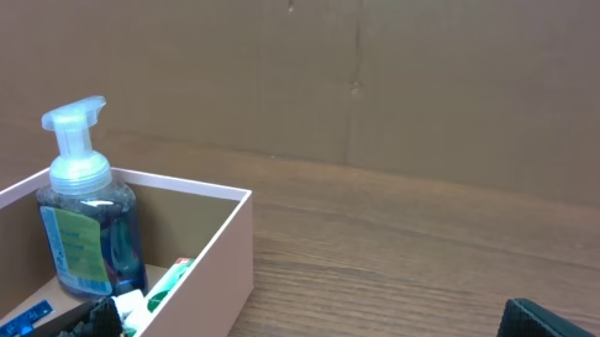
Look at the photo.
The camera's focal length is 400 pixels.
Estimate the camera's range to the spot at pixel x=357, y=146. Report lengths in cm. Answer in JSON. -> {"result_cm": 61.8}
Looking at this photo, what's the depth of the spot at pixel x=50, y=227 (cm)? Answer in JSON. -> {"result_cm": 31.8}
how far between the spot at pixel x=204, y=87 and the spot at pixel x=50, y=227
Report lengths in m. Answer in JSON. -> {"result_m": 0.380}
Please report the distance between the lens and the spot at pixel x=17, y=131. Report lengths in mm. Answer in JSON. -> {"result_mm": 719}
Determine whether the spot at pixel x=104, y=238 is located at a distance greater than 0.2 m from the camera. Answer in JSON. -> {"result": true}
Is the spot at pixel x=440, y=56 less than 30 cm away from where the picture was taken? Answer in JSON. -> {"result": false}
